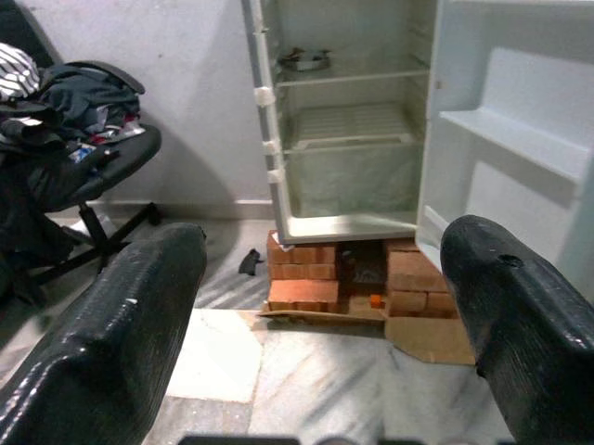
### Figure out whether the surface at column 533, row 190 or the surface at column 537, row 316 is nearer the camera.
the surface at column 537, row 316

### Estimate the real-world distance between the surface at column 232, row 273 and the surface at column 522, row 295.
about 126.7 cm

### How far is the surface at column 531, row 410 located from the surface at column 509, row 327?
about 1.4 cm

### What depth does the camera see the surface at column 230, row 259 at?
about 135.6 cm

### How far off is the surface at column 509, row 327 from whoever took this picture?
about 6.9 cm

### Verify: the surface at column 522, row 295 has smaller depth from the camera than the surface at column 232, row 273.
yes

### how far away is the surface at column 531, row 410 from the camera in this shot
about 6.5 cm

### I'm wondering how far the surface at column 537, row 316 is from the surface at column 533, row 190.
about 62.9 cm

